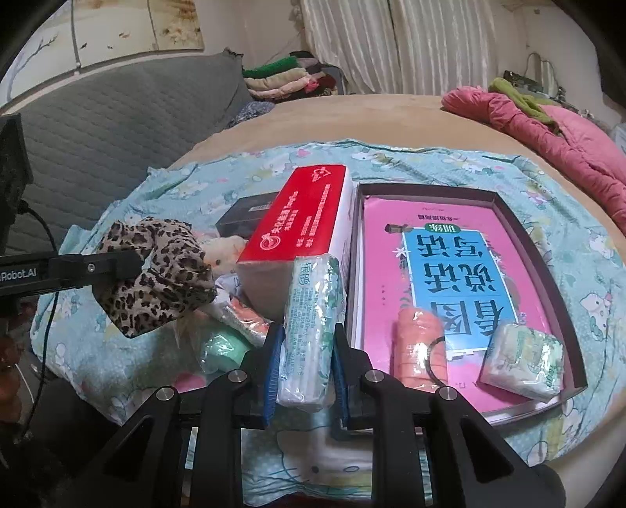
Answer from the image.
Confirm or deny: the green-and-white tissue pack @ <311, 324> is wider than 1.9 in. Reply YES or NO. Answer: NO.
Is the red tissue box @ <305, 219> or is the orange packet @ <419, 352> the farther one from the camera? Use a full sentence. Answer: Looking at the red tissue box @ <305, 219> and the orange packet @ <419, 352>, the one further back is the red tissue box.
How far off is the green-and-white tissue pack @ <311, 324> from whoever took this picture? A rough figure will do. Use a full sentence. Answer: The range from the camera to the green-and-white tissue pack @ <311, 324> is 10 cm.
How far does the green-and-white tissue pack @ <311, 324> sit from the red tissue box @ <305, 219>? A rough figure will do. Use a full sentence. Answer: From the red tissue box @ <305, 219> to the green-and-white tissue pack @ <311, 324> it is 11 cm.
